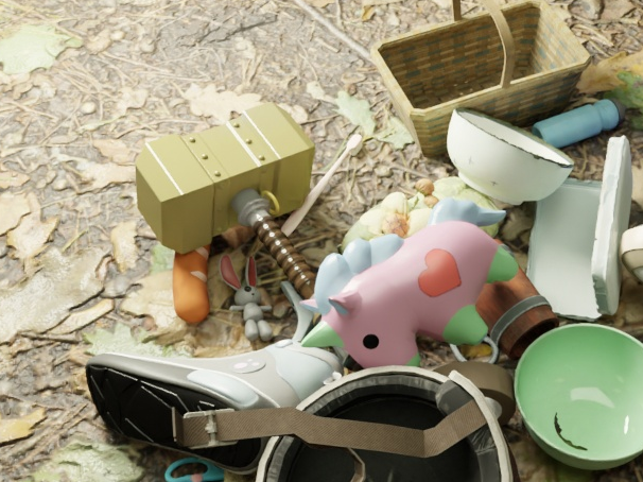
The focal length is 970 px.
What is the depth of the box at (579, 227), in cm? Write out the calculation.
Edge pixels: (615, 135), (591, 320)
True size ≈ 20.9 cm
Size in pixels = √((615 - 591)² + (320 - 135)²) = 187 px
Distance from the camera = focal length · true size / size in pixels = 970 · 20.9 / 187 = 108.4 cm
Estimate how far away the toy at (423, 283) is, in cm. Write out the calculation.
Edge pixels: (302, 341), (518, 269)
True size ≈ 22.3 cm
Size in pixels = √((518 - 302)² + (341 - 269)²) = 228 px
Distance from the camera = focal length · true size / size in pixels = 970 · 22.3 / 228 = 94.9 cm
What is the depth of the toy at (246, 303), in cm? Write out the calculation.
Edge pixels: (228, 255), (259, 340)
True size ≈ 10.1 cm
Size in pixels = √((259 - 228)² + (340 - 255)²) = 90 px
Distance from the camera = focal length · true size / size in pixels = 970 · 10.1 / 90 = 108.9 cm
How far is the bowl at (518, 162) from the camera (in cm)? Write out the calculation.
Edge pixels: (450, 116), (569, 175)
True size ≈ 15.4 cm
Size in pixels = √((569 - 450)² + (175 - 116)²) = 133 px
Distance from the camera = focal length · true size / size in pixels = 970 · 15.4 / 133 = 112.3 cm
